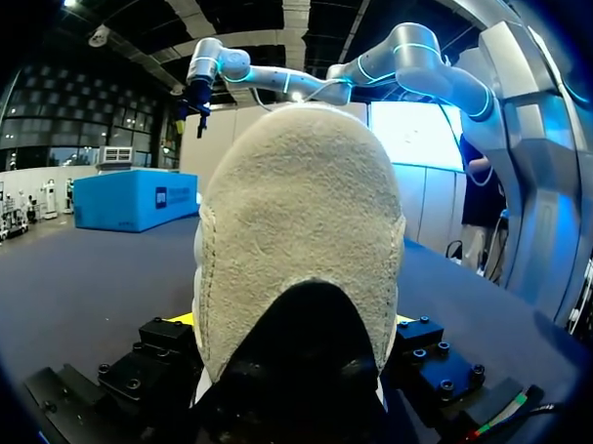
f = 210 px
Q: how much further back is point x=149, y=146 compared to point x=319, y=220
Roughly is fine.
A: 4.8m
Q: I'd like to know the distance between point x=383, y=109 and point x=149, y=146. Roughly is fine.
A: 6.3m
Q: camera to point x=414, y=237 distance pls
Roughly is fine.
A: 2.2m
